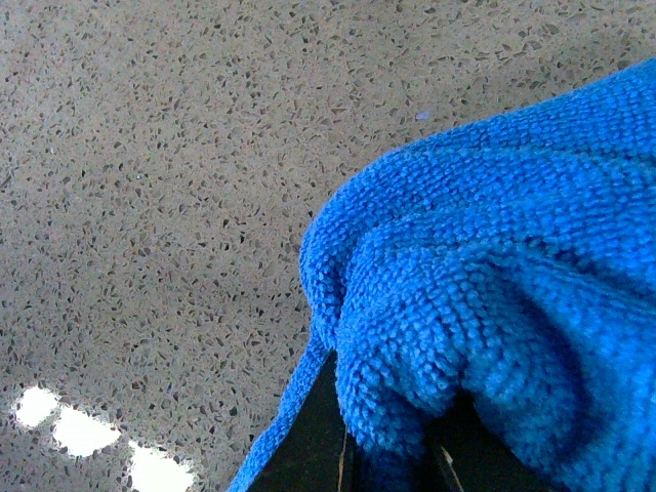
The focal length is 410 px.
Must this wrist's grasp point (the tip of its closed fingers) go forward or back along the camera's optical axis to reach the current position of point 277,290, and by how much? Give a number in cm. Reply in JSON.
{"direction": "forward", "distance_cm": 2.7}

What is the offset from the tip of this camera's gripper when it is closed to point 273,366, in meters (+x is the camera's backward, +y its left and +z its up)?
(-0.023, 0.025, -0.013)

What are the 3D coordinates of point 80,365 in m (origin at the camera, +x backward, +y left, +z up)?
(-0.138, 0.085, -0.039)

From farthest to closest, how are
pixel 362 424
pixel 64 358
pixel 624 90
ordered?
pixel 64 358 > pixel 624 90 > pixel 362 424

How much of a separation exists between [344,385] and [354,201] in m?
0.04

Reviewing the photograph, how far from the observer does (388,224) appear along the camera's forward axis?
0.282 feet

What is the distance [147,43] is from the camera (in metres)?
0.15

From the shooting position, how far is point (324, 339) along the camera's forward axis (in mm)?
90

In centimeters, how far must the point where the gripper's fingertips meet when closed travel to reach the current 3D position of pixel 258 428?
4.7

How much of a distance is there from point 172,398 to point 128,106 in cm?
10.6

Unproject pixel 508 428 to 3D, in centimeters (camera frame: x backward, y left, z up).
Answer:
(-6.6, -2.9, -2.9)

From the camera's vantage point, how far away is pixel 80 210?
0.15 meters

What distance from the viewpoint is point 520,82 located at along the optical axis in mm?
121

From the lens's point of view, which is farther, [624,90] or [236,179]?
[236,179]

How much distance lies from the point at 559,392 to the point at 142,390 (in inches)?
4.72

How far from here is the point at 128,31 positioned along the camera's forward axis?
156 millimetres

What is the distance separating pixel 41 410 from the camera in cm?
13.8

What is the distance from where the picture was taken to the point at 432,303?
0.213 feet

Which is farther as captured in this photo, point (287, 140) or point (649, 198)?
point (287, 140)

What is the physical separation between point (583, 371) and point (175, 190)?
4.99 inches

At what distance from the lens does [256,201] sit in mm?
133

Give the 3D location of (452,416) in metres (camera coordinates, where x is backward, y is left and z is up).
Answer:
(-0.067, -0.020, -0.027)

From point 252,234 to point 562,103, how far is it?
0.09m

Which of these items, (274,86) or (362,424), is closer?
(362,424)

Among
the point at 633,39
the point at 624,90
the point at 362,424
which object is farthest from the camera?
the point at 633,39

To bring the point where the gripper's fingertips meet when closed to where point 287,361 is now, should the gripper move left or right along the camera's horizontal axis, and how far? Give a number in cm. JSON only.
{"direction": "left", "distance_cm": 2.0}

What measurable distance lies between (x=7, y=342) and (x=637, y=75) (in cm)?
20.8
